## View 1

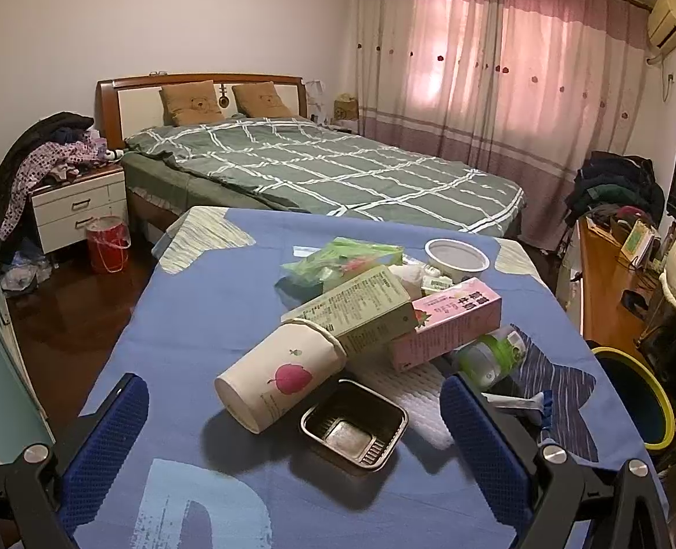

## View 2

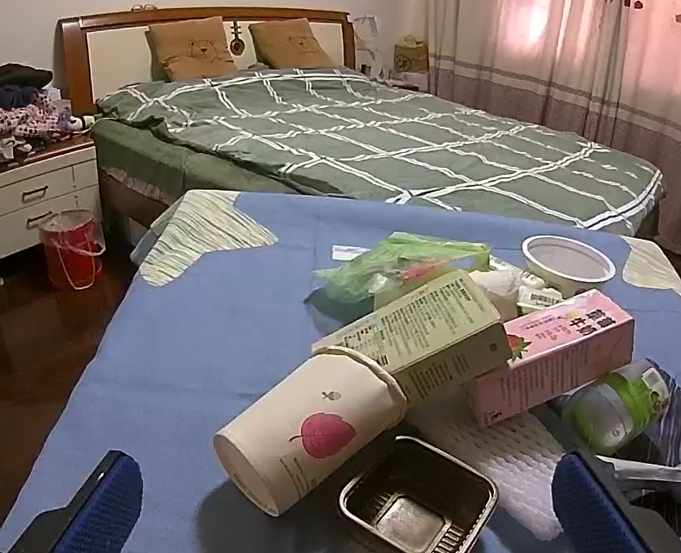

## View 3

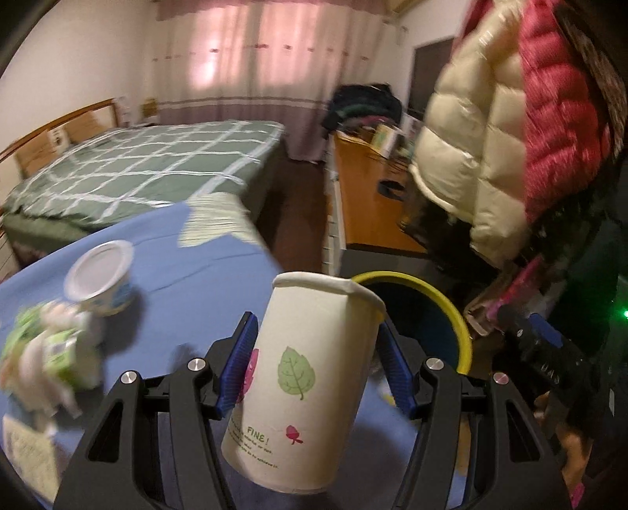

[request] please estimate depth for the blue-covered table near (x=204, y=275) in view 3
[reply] About 11.0 inches
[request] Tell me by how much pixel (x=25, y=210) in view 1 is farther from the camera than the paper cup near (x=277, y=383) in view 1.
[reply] About 44.0 inches
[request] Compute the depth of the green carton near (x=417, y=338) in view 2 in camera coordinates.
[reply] About 11.9 inches
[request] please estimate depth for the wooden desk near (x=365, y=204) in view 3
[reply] About 34.4 inches
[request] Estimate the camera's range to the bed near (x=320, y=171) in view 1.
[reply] About 68.0 inches
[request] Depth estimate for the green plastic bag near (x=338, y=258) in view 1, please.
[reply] About 17.1 inches
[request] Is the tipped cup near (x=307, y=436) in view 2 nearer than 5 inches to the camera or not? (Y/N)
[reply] N
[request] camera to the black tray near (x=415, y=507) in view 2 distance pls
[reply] About 10.5 inches
